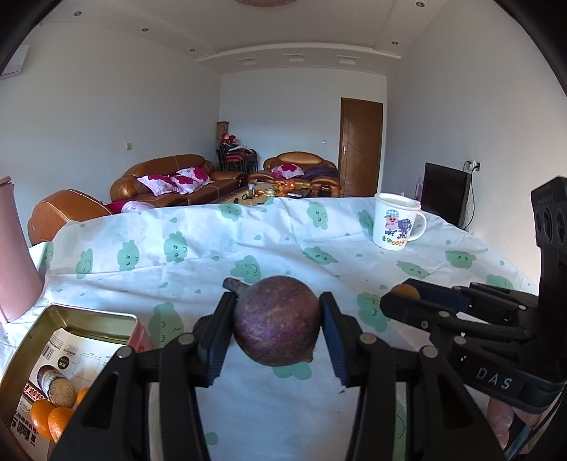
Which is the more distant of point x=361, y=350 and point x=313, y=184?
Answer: point x=313, y=184
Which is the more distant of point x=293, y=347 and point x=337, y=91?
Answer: point x=337, y=91
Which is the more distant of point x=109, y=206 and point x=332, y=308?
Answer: point x=109, y=206
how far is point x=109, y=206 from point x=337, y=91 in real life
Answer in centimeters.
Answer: 435.0 cm
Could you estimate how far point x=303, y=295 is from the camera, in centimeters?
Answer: 9.9 cm
